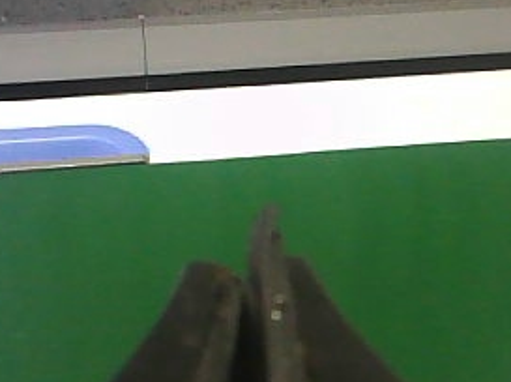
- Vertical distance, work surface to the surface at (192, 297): 9.9 inches
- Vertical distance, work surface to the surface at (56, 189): 2.7 inches
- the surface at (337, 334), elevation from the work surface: 10.1 inches
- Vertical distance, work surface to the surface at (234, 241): 2.6 inches
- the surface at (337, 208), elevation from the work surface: 2.6 inches
